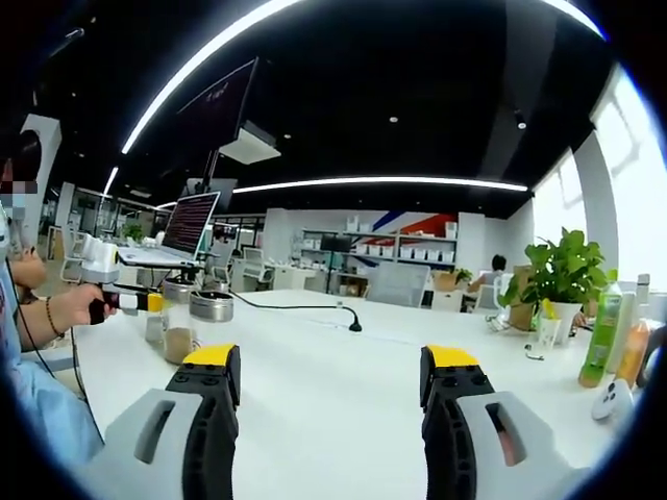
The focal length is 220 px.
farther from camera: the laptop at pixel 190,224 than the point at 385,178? No.
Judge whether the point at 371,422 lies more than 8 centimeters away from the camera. Yes.
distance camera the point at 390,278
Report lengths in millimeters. ~1616 millimeters.
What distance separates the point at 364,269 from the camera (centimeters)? ~547.5 centimeters.
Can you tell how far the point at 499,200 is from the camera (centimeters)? ~402.7 centimeters.
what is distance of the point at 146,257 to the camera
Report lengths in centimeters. ~48.3 centimeters.
